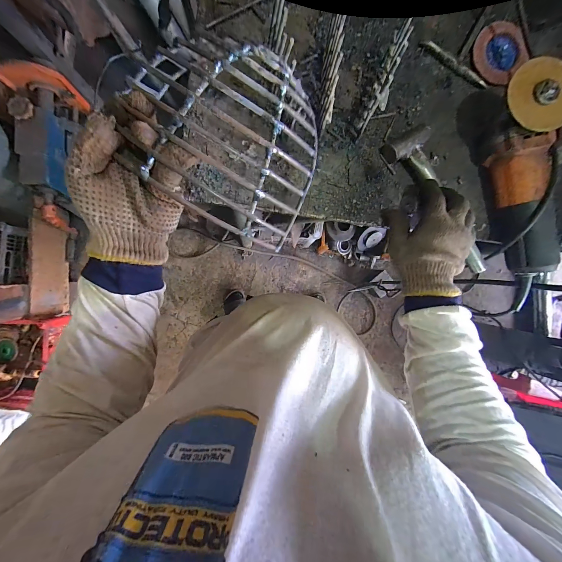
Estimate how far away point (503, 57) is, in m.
0.416
